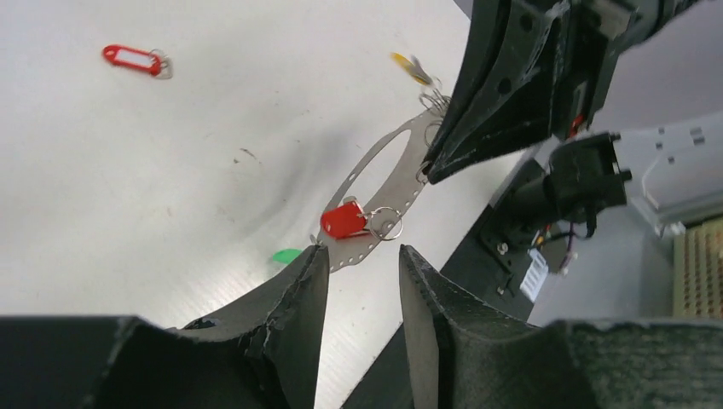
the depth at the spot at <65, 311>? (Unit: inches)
10.4 in
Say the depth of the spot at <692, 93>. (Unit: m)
0.563 m
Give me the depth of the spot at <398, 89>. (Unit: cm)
49.7 cm
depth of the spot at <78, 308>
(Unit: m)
0.267 m
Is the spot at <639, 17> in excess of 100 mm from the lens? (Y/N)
Y
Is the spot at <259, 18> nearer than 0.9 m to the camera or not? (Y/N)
Y
